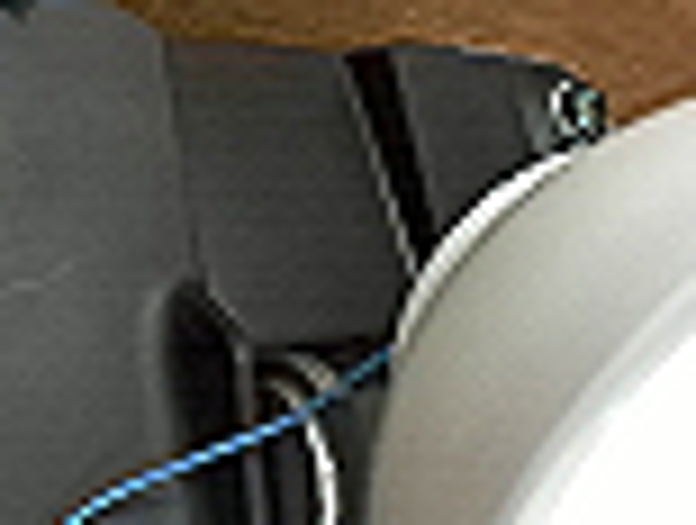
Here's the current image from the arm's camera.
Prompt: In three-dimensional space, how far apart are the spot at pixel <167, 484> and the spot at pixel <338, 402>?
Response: Straight line: 106 mm.

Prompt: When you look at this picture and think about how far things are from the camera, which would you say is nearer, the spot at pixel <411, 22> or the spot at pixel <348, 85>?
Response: The spot at pixel <348, 85> is nearer the lens.

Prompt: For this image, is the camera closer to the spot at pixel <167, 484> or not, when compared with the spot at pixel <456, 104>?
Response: yes

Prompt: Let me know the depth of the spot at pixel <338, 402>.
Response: About 411 mm.

